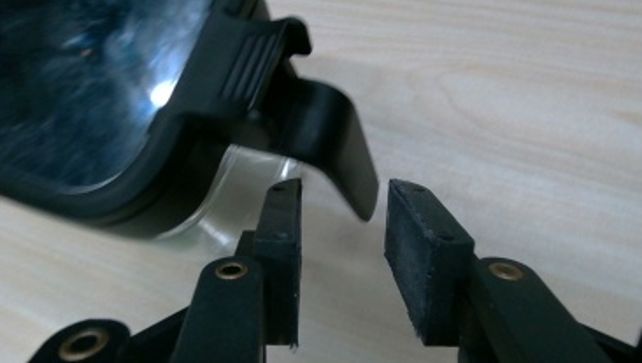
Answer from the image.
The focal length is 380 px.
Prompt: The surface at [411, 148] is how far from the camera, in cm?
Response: 15.8 cm

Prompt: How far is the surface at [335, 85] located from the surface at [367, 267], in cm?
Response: 8.3 cm

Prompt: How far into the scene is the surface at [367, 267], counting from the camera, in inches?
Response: 5.7 in

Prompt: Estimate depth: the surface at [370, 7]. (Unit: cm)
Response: 18.6 cm

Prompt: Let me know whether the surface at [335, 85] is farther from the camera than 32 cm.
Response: No

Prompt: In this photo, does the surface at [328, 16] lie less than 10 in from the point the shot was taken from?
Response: Yes

